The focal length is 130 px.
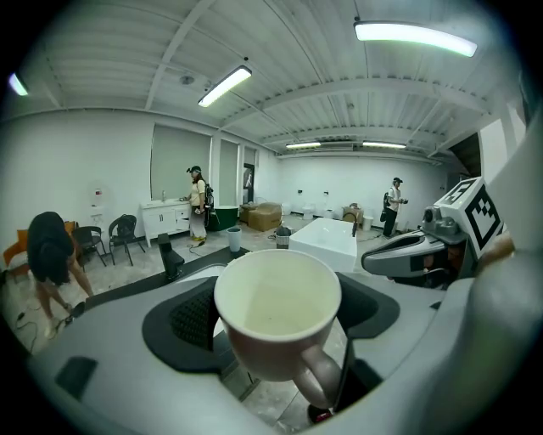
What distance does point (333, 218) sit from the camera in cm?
429.1

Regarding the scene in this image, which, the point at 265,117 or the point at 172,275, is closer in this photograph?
the point at 172,275

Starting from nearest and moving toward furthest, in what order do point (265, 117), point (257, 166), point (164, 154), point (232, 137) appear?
point (164, 154), point (265, 117), point (232, 137), point (257, 166)

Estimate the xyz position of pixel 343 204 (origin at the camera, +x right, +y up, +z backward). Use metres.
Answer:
(2.520, 0.410, -4.261)

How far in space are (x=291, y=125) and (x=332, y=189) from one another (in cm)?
263.4

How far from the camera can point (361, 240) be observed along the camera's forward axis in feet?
9.419

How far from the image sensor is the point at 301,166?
493.4 cm

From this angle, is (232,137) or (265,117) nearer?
(265,117)

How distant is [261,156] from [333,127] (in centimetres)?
269.6

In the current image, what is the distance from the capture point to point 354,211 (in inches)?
142.88

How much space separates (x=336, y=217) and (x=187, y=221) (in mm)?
4543

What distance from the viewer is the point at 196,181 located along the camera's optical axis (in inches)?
84.79

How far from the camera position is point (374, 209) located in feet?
11.930

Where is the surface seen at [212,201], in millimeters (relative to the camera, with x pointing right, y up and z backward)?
(-1185, 275, -2379)

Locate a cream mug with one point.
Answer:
[277,311]

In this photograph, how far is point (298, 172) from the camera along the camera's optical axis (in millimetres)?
5056

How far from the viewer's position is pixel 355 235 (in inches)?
59.92

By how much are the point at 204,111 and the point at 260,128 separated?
64.36 inches
